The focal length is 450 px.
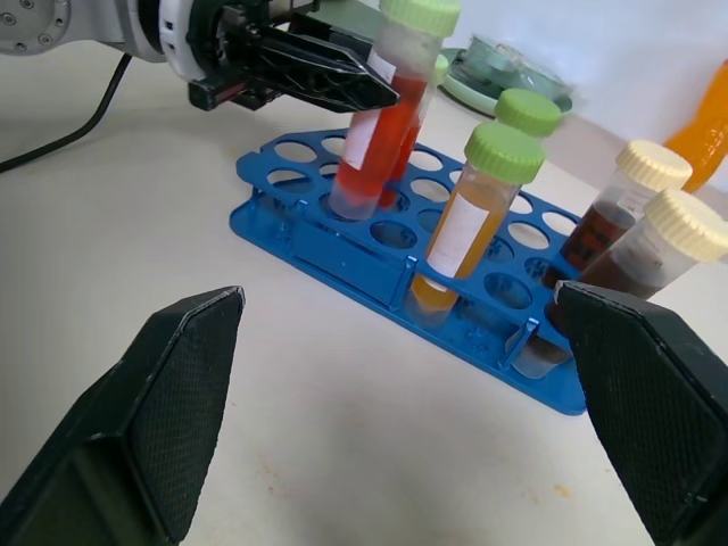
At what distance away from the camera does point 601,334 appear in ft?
0.27

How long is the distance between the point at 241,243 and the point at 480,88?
0.39 metres

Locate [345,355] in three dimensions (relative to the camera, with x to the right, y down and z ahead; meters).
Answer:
(-0.007, 0.045, 0.242)

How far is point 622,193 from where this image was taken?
235 millimetres

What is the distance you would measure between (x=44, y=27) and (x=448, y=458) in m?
0.28

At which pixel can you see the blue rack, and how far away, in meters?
[387,243], 0.255 meters

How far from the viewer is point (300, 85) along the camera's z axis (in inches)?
8.14

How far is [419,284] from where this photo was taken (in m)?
0.24

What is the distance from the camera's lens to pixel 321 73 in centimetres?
19.8

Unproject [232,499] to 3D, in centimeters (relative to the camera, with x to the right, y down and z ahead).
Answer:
(-5.0, 9.1, 17.8)

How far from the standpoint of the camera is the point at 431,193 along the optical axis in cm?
30.9

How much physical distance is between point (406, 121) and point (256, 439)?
0.16m

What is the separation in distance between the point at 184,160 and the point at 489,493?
28.9 centimetres

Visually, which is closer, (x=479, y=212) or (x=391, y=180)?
(x=479, y=212)

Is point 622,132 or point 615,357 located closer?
point 615,357

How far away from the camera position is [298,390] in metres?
0.22

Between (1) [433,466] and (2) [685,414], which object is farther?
(1) [433,466]

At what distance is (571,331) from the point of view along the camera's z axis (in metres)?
0.09
